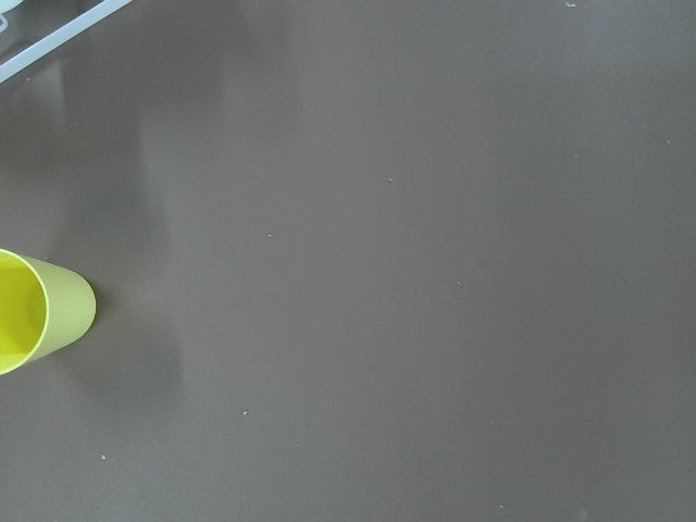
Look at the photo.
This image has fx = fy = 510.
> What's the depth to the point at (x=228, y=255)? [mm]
381 millimetres
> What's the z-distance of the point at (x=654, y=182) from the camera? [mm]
393 millimetres
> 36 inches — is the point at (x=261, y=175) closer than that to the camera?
yes
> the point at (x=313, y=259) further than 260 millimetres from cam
yes
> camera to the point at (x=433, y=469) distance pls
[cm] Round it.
38 centimetres
